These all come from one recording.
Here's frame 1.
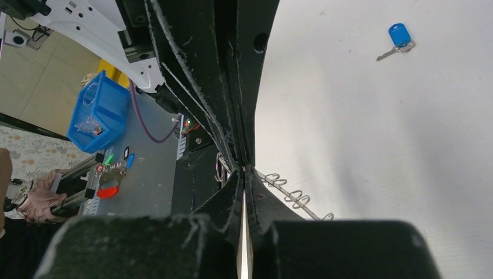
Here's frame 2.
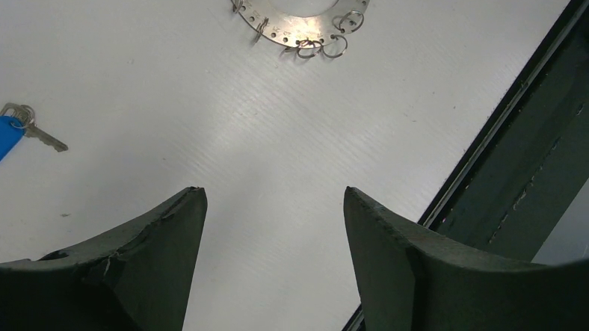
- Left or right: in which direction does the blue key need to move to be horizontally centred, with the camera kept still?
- right
